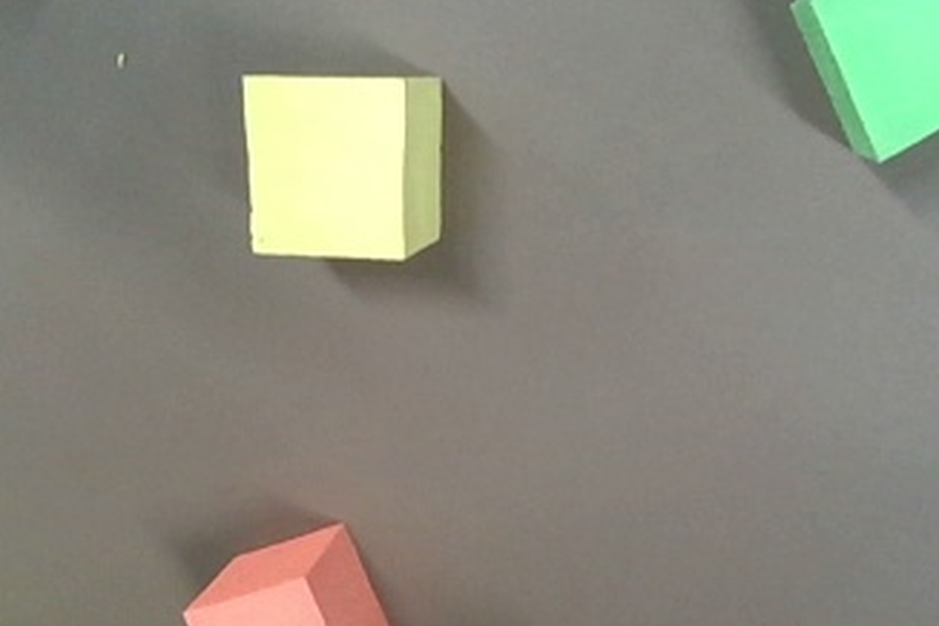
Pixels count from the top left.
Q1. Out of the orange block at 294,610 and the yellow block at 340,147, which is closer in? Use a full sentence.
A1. Of the two, the orange block at 294,610 and the yellow block at 340,147, the one nearest the camera is the yellow block.

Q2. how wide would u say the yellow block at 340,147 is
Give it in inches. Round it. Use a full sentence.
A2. The estimated width of the yellow block at 340,147 is 3 inches.

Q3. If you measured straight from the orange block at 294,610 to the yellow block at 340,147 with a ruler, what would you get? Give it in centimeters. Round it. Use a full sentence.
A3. The distance of the orange block at 294,610 from the yellow block at 340,147 is about 19 centimeters.

